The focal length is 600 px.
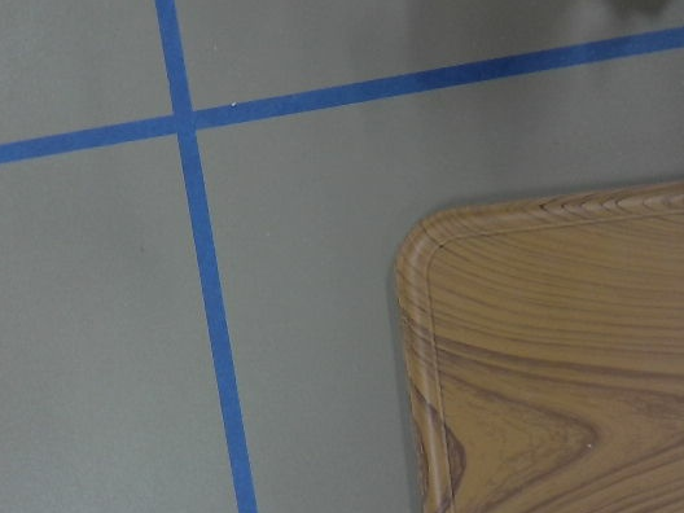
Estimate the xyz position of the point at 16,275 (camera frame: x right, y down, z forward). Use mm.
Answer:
(-171, 10, 311)

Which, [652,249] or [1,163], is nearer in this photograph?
[652,249]

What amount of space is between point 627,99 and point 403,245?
0.430ft

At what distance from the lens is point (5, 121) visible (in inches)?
12.08

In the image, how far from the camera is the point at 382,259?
305 mm

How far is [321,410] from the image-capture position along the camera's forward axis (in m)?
0.31

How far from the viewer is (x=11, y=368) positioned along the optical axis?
0.31 meters

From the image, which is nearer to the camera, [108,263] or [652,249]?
[652,249]

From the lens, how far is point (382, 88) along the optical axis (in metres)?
0.30

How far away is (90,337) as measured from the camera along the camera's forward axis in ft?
1.02

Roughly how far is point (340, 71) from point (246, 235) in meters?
0.10

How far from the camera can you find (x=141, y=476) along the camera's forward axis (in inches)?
12.38

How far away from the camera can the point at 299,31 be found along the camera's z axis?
0.984 ft

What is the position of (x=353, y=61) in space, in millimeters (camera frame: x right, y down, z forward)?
(6, -98, 300)

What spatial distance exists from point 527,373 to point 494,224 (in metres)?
0.07

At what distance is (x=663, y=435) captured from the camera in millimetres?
292

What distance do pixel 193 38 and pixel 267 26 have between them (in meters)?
0.04

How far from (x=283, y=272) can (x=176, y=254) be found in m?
0.06

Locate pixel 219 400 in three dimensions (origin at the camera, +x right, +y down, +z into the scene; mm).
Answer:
(-63, 75, 311)

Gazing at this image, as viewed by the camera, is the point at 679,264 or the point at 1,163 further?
the point at 1,163

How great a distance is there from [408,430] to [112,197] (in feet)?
0.64
